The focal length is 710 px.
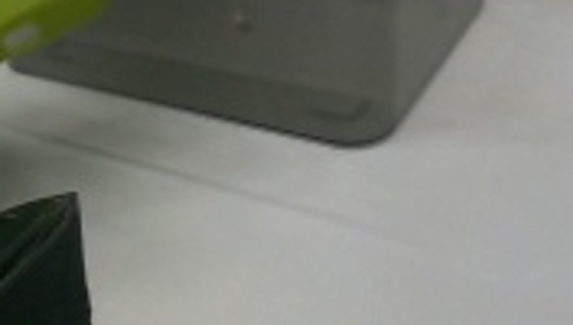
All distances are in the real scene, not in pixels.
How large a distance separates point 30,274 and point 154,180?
217 mm

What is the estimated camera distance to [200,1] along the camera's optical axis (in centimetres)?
28.8

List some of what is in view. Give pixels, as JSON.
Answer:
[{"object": "clear box", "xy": [258, 4]}]

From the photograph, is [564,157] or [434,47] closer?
[564,157]

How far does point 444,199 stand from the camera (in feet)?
0.87

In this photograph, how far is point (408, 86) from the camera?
0.30 m

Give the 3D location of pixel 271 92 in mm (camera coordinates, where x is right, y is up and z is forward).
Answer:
(-6, 29, 298)

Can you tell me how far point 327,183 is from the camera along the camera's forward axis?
0.28 metres

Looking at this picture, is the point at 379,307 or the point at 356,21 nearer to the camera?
the point at 379,307

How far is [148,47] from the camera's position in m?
0.32

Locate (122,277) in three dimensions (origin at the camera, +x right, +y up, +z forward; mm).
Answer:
(-58, -41, 249)

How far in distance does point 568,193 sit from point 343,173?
0.280 feet

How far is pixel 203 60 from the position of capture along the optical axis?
1.004ft

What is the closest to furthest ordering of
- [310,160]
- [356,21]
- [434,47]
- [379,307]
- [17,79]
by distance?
[379,307]
[356,21]
[310,160]
[434,47]
[17,79]

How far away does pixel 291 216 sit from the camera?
0.876ft

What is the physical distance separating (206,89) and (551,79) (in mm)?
157

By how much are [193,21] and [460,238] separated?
139mm

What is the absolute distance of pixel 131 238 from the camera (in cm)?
26.5
